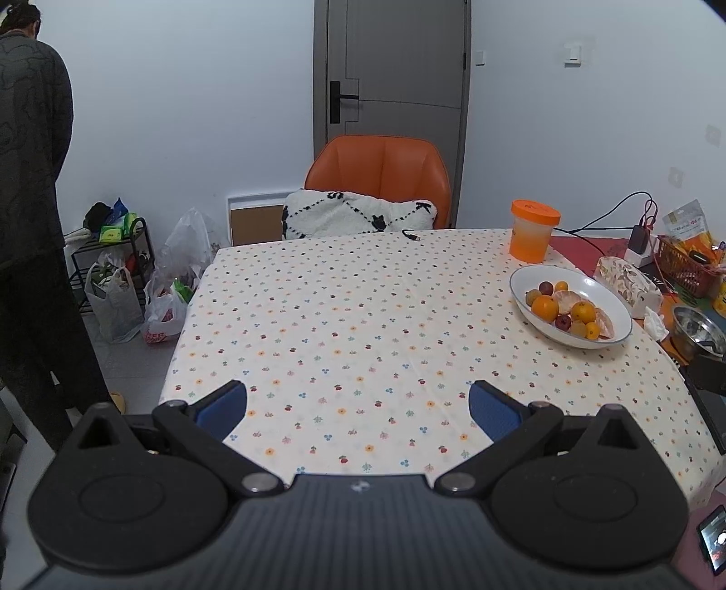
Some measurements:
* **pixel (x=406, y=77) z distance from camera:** 1.54 m.
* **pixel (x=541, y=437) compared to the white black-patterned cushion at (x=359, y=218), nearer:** Pixel (x=541, y=437).
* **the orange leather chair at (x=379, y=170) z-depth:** 1.09 m.
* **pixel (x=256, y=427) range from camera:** 0.30 m.
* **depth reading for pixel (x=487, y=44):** 1.32 m.
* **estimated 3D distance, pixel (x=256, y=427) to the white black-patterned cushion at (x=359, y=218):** 0.81 m.
